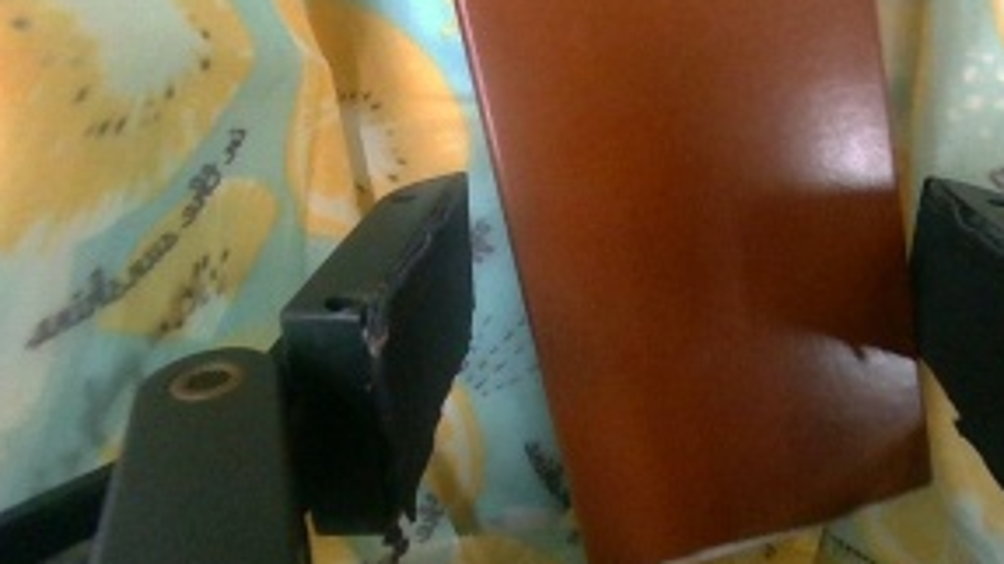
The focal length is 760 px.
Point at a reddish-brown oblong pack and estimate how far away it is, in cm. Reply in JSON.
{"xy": [669, 75], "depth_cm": 7.7}
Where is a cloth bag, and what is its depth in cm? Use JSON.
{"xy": [85, 40], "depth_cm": 6.1}
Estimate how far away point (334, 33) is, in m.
0.129
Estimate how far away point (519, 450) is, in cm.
14.5
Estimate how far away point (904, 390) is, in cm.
9.4
